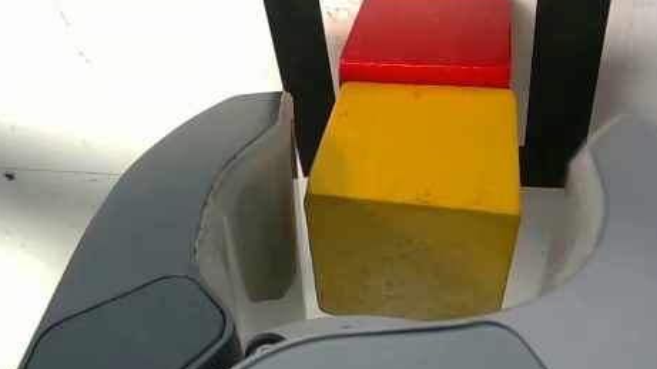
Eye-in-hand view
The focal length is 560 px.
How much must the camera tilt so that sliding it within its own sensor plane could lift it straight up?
45°
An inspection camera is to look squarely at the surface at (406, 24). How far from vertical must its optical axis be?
89°
